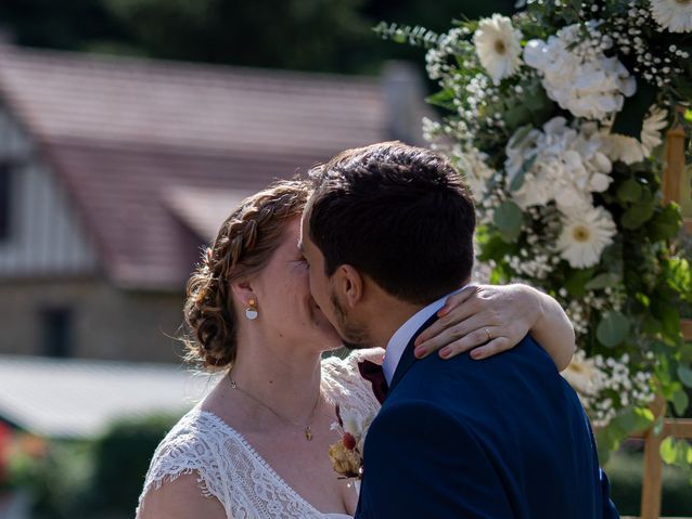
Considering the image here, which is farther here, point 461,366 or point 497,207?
point 497,207

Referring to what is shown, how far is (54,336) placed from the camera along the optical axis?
2591 cm

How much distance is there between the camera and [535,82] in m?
3.39

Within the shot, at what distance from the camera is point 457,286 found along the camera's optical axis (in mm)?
2295

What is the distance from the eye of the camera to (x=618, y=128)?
3.32m

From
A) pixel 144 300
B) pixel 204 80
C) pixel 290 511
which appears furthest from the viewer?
pixel 204 80

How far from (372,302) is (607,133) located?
1.33m

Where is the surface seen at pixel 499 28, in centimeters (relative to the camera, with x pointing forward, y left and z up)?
(342, -40, 60)

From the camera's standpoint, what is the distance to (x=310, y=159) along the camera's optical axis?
86.6 ft

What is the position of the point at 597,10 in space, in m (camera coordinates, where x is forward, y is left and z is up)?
(3.32, -0.63, 0.63)

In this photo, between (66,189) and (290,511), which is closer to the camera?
(290,511)

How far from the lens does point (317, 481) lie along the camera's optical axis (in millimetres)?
3090

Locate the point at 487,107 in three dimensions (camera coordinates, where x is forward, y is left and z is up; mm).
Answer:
(3494, -374, 401)

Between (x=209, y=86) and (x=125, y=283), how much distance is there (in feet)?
21.7

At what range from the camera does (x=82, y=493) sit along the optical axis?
1419 centimetres

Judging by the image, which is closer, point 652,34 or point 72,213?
point 652,34

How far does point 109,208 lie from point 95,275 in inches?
51.6

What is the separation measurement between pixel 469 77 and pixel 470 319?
1.42 metres

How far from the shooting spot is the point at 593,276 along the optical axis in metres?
3.43

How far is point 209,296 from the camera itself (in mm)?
3248

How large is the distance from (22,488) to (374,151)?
11742 millimetres

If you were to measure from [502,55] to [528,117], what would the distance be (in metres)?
0.17

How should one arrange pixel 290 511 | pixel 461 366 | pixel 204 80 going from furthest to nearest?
pixel 204 80
pixel 290 511
pixel 461 366
